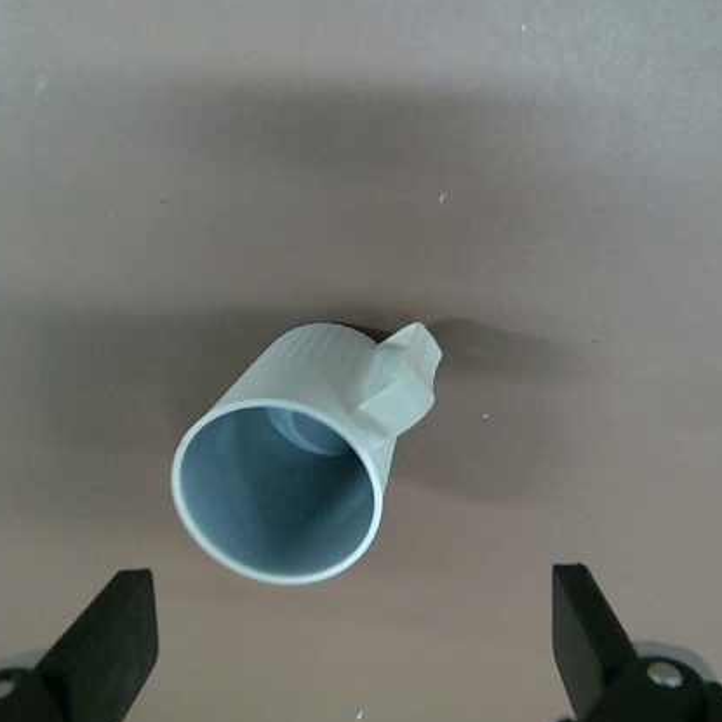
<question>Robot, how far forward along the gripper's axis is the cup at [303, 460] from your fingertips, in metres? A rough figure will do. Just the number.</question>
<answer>0.19</answer>
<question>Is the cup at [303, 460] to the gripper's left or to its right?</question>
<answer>left</answer>
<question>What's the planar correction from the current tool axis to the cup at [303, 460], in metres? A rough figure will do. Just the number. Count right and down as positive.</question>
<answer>[-0.04, 0.03]</answer>
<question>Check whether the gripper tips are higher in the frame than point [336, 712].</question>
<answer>yes</answer>
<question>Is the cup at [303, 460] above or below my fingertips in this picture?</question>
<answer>above</answer>
